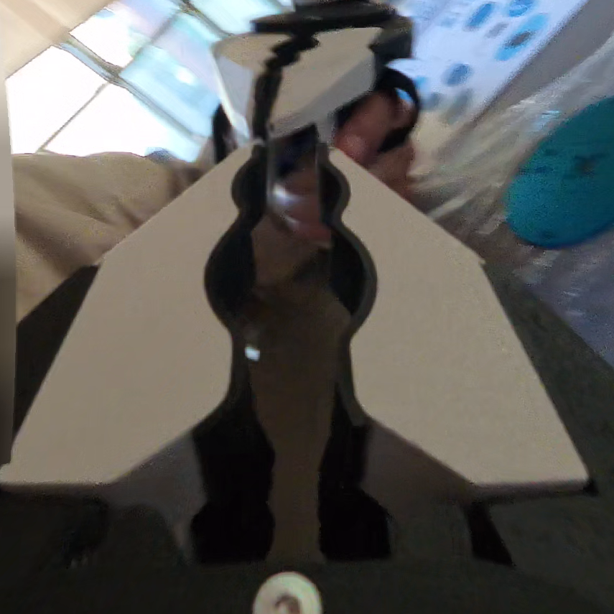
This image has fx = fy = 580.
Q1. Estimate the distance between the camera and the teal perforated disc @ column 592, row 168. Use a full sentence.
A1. The camera is separated from the teal perforated disc @ column 592, row 168 by 9.4 in.

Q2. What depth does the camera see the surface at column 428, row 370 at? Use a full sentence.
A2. Looking through the camera, the surface at column 428, row 370 is about 3.1 in away.

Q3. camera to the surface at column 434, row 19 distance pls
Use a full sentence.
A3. Seen from the camera, the surface at column 434, row 19 lies at a depth of 20.3 in.

